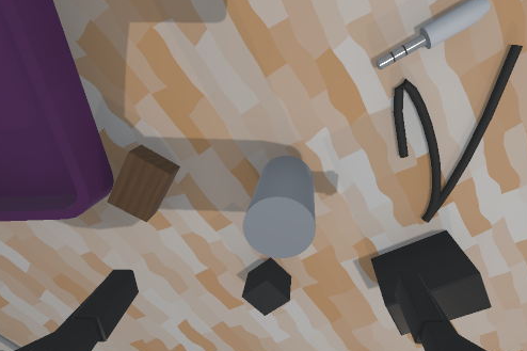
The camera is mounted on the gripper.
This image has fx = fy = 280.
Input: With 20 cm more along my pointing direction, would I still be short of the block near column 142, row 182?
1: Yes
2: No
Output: 2
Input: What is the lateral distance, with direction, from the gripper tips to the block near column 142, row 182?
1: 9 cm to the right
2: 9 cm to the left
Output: 2
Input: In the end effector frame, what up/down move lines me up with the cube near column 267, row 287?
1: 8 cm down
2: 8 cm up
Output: 1
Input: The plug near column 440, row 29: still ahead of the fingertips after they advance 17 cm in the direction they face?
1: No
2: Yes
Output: 1
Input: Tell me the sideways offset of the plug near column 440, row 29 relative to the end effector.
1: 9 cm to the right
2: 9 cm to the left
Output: 1
